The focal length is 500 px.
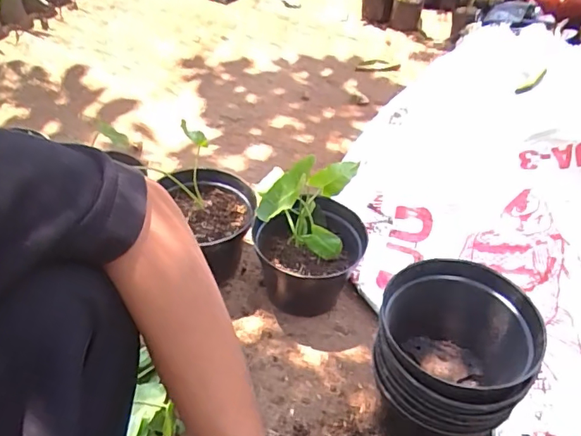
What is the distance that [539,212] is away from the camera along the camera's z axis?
880mm

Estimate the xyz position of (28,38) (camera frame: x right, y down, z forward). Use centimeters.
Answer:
(-66.5, -45.5, 132.5)

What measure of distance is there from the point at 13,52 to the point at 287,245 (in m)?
0.96

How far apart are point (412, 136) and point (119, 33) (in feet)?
2.72

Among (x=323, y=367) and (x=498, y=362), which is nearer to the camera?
(x=498, y=362)

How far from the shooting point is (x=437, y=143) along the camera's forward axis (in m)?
1.15

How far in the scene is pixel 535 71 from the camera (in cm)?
138.8

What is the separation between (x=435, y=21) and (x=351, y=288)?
128.3cm

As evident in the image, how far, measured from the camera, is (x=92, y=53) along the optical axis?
132.9 cm

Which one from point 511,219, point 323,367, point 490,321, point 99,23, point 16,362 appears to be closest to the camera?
point 16,362

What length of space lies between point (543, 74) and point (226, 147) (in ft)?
2.93

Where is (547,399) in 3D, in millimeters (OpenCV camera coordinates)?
(383, 270, 727)

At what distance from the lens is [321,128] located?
1.18 m

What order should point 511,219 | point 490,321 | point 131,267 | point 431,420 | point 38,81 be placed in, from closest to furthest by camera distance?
point 131,267, point 431,420, point 490,321, point 511,219, point 38,81

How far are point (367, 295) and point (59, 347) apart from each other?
62.0 centimetres

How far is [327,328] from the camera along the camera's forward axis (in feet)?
2.61

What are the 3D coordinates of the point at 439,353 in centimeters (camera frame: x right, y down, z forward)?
(19.8, 18.0, 65.7)

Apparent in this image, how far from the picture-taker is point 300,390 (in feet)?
2.35

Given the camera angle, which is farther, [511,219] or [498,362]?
[511,219]

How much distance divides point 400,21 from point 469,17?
0.26 meters

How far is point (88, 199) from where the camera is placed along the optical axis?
0.934 ft

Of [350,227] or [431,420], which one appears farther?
[350,227]

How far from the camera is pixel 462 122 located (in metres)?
1.25
